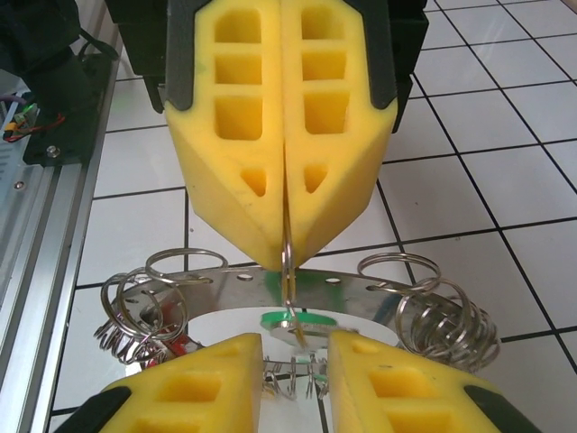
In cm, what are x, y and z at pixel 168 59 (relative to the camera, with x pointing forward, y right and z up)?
(7.8, -2.6, 3.6)

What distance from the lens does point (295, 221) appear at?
69 mm

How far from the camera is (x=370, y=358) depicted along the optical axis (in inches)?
2.90

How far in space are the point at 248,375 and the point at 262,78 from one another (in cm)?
6.2

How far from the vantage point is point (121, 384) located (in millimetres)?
65

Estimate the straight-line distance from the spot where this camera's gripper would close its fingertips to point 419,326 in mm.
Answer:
61

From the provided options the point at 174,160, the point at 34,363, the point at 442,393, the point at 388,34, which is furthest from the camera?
the point at 174,160

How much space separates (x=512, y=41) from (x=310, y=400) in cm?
56.1

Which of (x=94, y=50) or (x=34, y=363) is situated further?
(x=94, y=50)

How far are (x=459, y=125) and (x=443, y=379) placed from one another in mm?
420

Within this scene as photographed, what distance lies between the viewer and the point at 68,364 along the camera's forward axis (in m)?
0.28

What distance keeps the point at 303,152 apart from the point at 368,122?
0.052ft

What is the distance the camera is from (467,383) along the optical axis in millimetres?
63

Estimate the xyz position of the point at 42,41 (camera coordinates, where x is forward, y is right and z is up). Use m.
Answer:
(0.348, -0.243, 0.176)

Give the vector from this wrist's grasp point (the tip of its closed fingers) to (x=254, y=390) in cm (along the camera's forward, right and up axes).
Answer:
(-1.5, -0.9, -0.3)

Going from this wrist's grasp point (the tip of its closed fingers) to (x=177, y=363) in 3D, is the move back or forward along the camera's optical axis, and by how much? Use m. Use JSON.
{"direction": "back", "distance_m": 0.020}

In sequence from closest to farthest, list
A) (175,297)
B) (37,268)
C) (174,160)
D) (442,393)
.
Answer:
(442,393)
(175,297)
(37,268)
(174,160)

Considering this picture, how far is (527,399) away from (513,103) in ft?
1.14

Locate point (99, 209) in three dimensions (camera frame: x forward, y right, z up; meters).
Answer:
(0.361, -0.192, 0.011)

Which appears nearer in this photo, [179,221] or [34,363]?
[34,363]

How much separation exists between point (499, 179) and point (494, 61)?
21.7 cm

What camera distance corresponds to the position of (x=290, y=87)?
3.03 inches

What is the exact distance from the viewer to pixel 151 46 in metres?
0.12

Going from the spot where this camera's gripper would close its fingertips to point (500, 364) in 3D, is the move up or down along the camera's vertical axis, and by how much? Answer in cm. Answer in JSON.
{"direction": "down", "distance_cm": 7.8}

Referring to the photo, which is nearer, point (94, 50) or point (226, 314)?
point (226, 314)

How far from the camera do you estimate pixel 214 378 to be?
0.229 ft

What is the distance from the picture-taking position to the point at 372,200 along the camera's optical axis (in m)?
0.36
